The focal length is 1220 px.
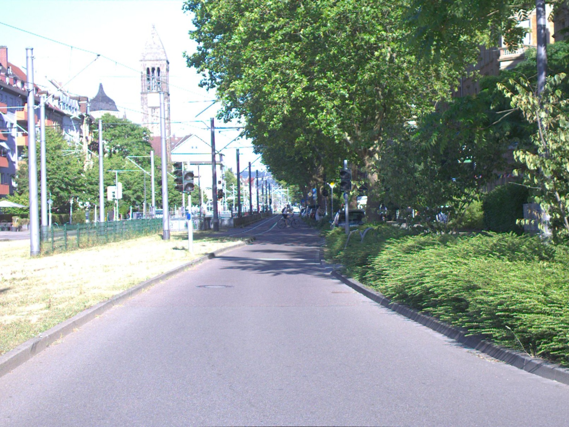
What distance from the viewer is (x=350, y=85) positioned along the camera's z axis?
1723 inches

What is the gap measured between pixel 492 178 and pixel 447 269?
30.7ft

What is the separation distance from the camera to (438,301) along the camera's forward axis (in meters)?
16.5

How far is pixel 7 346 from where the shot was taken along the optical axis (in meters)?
13.7

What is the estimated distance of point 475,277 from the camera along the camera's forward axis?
1487 cm

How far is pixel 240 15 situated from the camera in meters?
46.3

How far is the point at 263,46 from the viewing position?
1762 inches

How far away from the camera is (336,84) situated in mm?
43583

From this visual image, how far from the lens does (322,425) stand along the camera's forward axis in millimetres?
8749

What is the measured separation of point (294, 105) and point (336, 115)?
89.9 inches

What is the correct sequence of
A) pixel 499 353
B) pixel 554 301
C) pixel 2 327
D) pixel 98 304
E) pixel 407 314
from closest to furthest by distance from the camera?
pixel 554 301 < pixel 499 353 < pixel 2 327 < pixel 407 314 < pixel 98 304

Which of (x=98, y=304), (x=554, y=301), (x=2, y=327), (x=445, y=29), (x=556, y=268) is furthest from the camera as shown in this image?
(x=445, y=29)

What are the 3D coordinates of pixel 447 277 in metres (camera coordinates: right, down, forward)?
(2.18, 0.86, 16.34)

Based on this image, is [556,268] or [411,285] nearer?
[556,268]

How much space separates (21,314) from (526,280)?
8756mm

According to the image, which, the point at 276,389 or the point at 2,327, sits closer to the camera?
the point at 276,389

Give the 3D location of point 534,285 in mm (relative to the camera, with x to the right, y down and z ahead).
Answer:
(2599, 738, 12647)

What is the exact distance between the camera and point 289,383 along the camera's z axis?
11.0m

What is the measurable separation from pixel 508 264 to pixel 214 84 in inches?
1418

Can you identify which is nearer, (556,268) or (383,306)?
(556,268)

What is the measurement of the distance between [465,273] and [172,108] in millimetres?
48392

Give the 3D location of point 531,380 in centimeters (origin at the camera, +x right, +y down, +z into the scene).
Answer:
(228, 152, 1121)

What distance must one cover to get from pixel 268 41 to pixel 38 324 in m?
32.2
